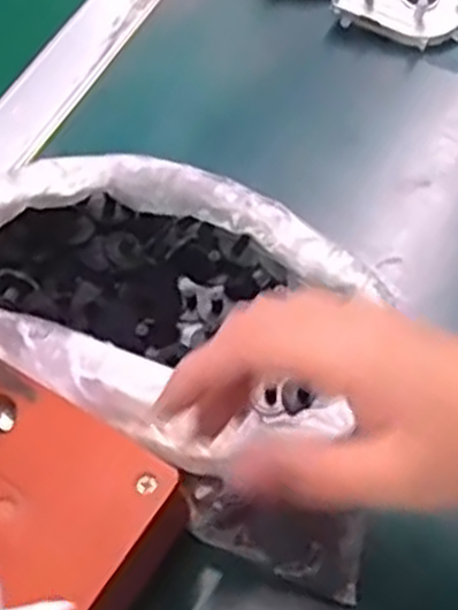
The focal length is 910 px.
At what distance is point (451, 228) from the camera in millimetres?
478

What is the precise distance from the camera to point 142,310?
0.455 metres

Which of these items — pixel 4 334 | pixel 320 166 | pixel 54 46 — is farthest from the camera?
pixel 54 46

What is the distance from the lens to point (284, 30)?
558mm

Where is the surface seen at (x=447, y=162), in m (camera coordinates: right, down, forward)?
(0.122, -0.079, 0.495)

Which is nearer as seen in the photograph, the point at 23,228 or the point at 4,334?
the point at 4,334

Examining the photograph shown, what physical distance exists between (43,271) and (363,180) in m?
0.181

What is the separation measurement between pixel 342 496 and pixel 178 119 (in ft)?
1.047

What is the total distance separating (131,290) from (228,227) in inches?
2.28

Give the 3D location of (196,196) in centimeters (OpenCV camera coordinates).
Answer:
(-1.6, -5.6, 46.2)

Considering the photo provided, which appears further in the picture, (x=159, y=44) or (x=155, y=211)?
(x=159, y=44)

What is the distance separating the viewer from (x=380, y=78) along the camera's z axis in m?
0.537

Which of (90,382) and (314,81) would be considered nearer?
(90,382)

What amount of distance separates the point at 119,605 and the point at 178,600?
0.024 meters

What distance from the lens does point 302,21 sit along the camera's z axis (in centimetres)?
55.8

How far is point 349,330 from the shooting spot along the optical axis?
11.52 inches

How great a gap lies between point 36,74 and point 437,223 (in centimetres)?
26.0

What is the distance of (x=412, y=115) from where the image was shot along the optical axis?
1.709 feet

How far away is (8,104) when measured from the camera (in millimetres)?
544

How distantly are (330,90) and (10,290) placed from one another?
0.224 meters

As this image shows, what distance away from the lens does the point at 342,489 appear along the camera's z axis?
28.7cm

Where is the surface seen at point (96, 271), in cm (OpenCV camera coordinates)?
(-6.6, -1.8, 46.3)

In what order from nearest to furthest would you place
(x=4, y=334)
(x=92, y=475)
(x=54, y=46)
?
(x=92, y=475), (x=4, y=334), (x=54, y=46)
